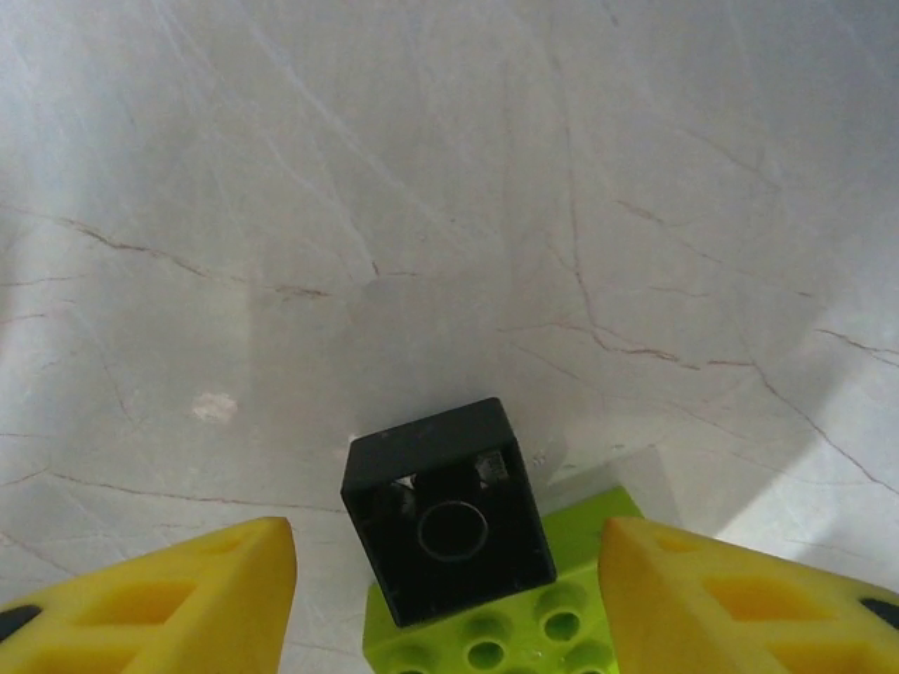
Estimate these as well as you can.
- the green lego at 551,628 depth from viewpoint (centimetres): 11.1
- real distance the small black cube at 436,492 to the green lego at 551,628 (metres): 0.041
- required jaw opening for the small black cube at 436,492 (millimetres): 32
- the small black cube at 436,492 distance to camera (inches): 3.9
